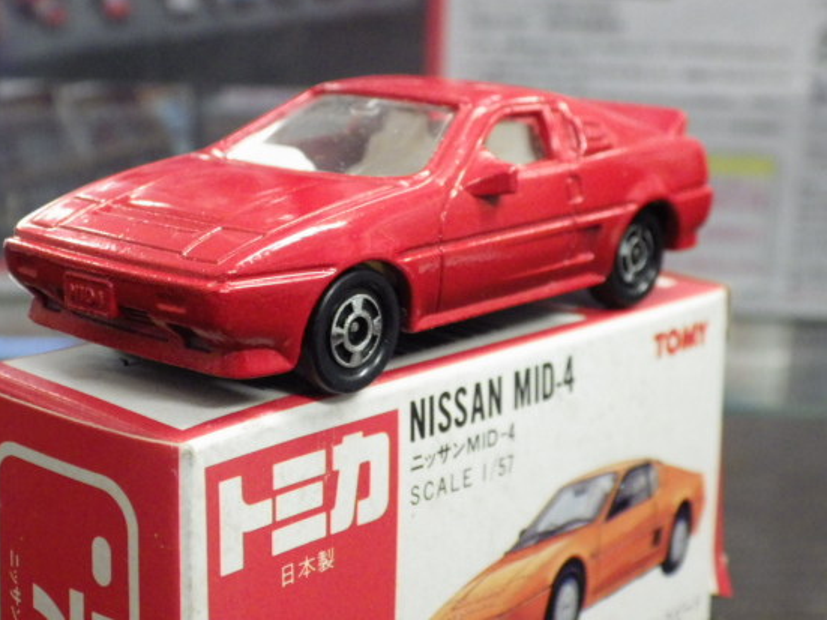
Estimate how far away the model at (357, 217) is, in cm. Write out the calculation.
Opposite edges: (28, 317), (685, 118)
Physical span: about 6.7 cm
Span in pixels = sqrt((685 - 28)^2 + (317 - 118)^2) = 686 px
Focal length: about 1640 px
Distance = focal length * physical span / span in pixels = 1640 * 6.7 / 686 = 16.0 cm
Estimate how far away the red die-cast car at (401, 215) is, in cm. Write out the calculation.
Opposite edges: (30, 319), (686, 116)
Physical span: about 6.7 cm
Span in pixels = sqrt((686 - 30)^2 + (319 - 116)^2) = 687 px
Distance = focal length * physical span / span in pixels = 1640 * 6.7 / 687 = 16.0 cm
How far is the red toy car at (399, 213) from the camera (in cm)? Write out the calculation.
Opposite edges: (34, 320), (688, 119)
Physical span: about 6.7 cm
Span in pixels = sqrt((688 - 34)^2 + (320 - 119)^2) = 684 px
Distance = focal length * physical span / span in pixels = 1640 * 6.7 / 684 = 16.1 cm
